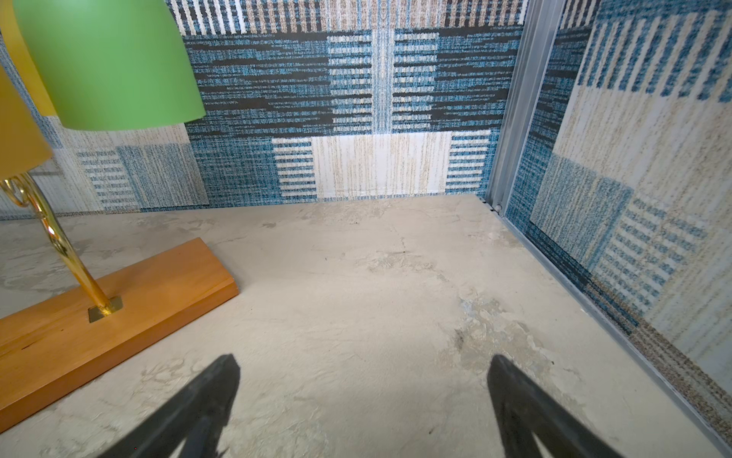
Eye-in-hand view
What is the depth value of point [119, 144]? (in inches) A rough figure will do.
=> 18
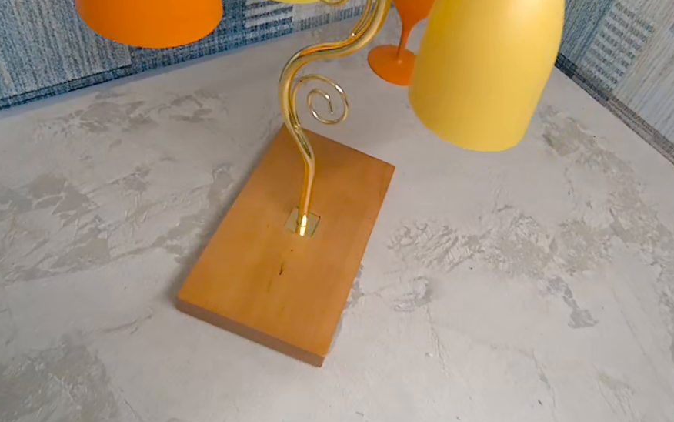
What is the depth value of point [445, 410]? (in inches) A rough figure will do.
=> 16
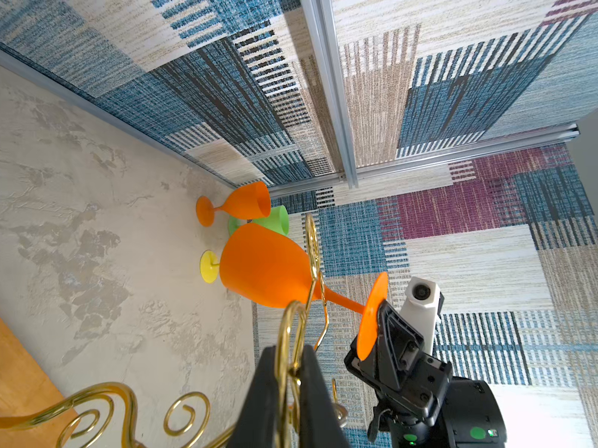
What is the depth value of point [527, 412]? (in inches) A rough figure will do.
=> 25
